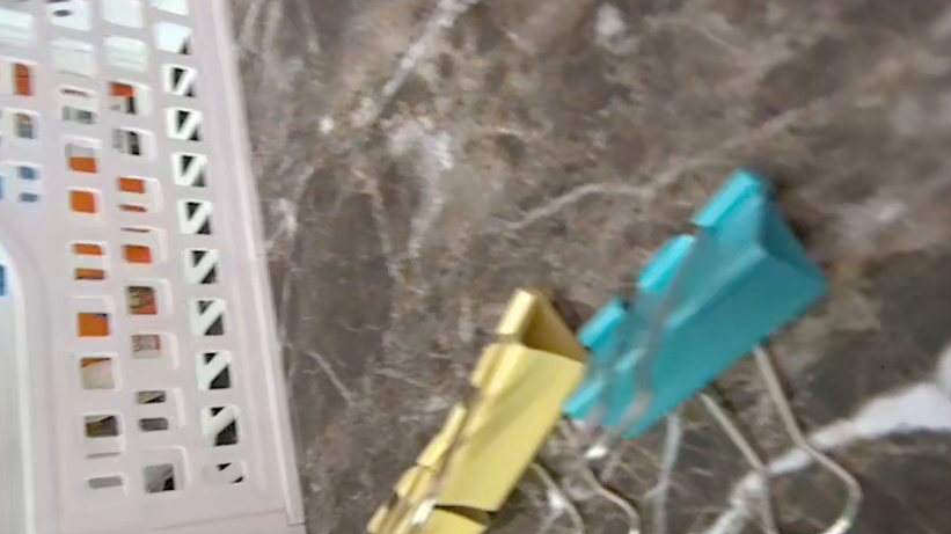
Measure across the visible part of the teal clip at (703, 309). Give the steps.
Real size ≈ 5.3 cm
Endpoints: (587, 426), (786, 227)
Size in pixels = √((786 − 587)² + (426 − 227)²) = 281 px
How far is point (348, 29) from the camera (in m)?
0.278
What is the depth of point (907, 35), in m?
0.131
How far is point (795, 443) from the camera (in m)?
0.145
